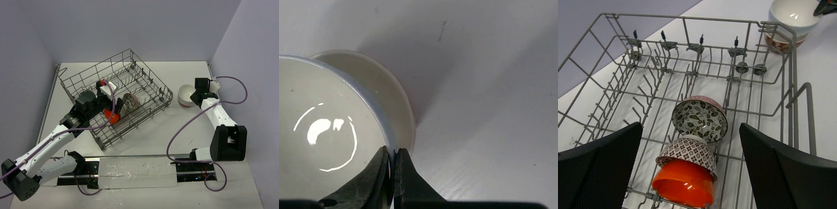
**How much distance separates the camera from the white bowl at [282, 130]? (Unit: cm) Reply in plain English.**
The depth is 17.4 cm.

**Which is nearer to us in this shot, the spot at pixel [342, 198] or the spot at pixel [513, 5]? Reply in plain English.**
The spot at pixel [342, 198] is closer.

**does the spot at pixel [373, 162] exceed 7.3 cm in distance from the camera
True or false?**
True.

